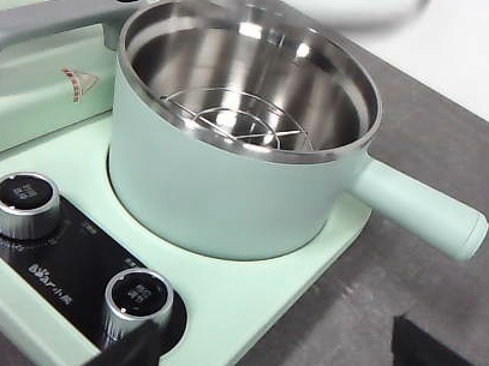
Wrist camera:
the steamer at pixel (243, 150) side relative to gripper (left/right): Left.
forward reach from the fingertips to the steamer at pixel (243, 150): 15.2 cm.
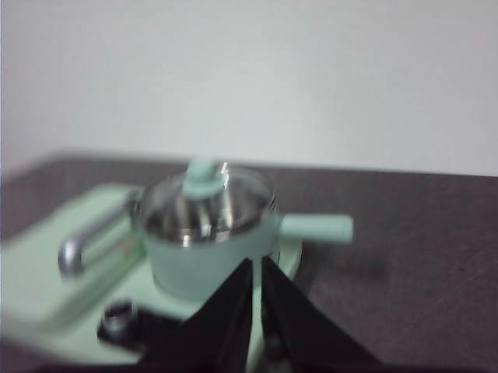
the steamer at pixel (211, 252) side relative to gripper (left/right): Left.
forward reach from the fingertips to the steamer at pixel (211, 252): 18.8 cm.
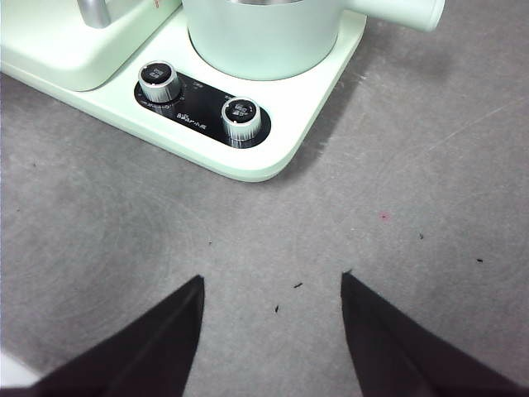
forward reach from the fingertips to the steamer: 23.4 cm.
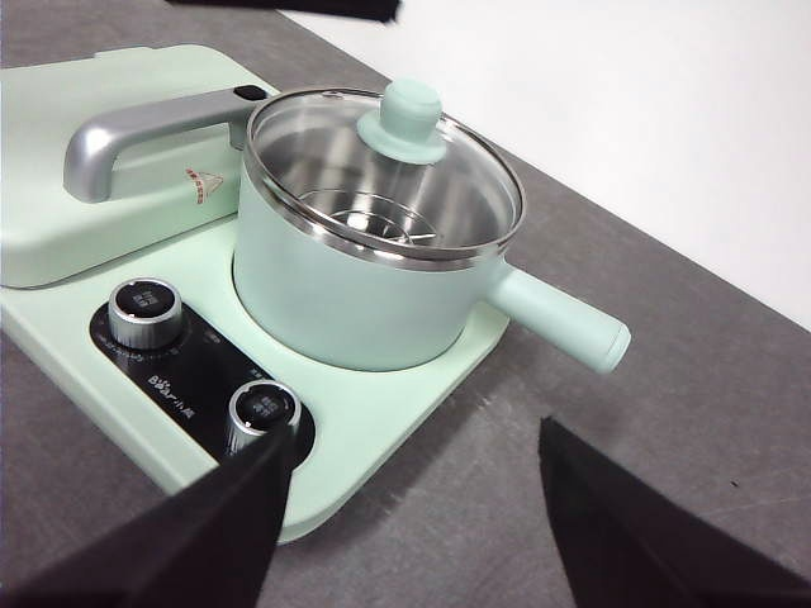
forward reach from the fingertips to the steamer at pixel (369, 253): 15.2 cm.
